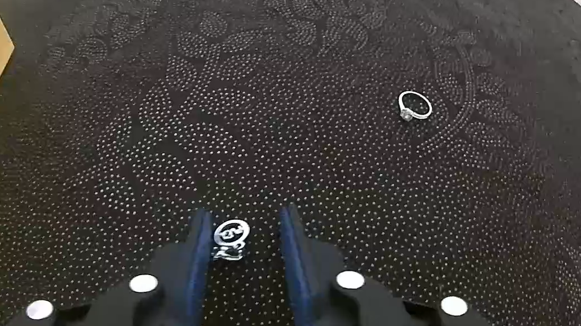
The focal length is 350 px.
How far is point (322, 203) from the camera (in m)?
0.131
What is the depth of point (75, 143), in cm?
15.3
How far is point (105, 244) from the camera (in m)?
0.122
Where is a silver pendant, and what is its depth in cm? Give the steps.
Pixel: (229, 237)
Opposite edges: (229, 260), (233, 219)
Size in pixels = sqrt((233 - 229)**2 + (260 - 219)**2) = 41 px
Real size ~ 1.5 cm
Depth = focal length * real size / size in pixels = 350 * 1.5 / 41 = 12.8 cm
